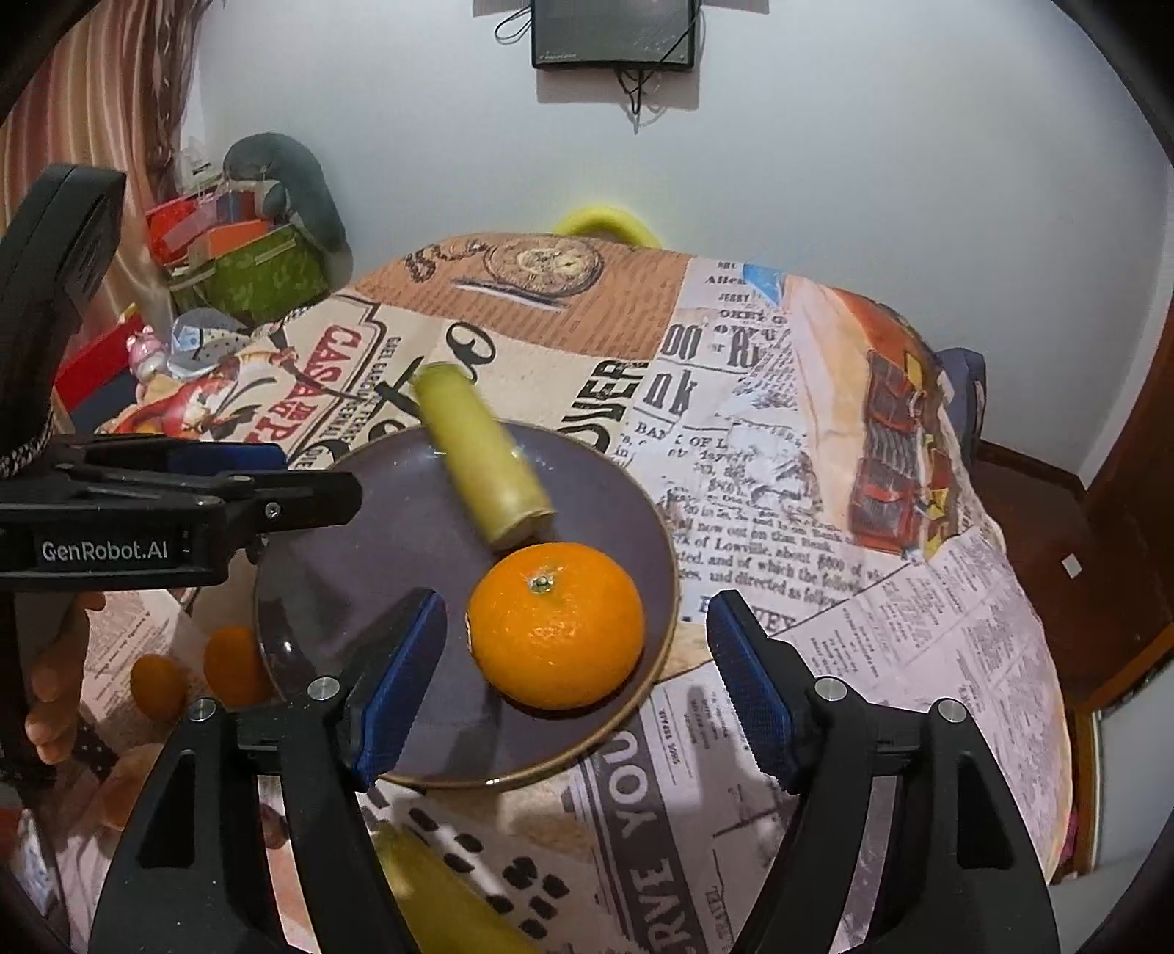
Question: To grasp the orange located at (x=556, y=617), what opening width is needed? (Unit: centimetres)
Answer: 6.0 cm

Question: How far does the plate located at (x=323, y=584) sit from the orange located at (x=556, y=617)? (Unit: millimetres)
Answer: 121 mm

